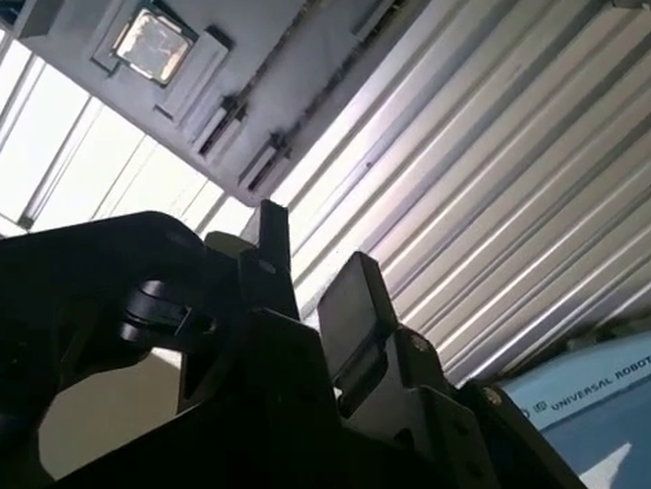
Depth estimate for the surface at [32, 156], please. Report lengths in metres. 0.347 metres
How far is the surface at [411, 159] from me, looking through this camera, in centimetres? 35.9 centimetres
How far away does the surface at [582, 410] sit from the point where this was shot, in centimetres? 40.5 centimetres
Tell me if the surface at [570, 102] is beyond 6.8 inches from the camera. yes
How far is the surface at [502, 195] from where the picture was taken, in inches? 14.7 inches
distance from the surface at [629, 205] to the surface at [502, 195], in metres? 0.087 metres
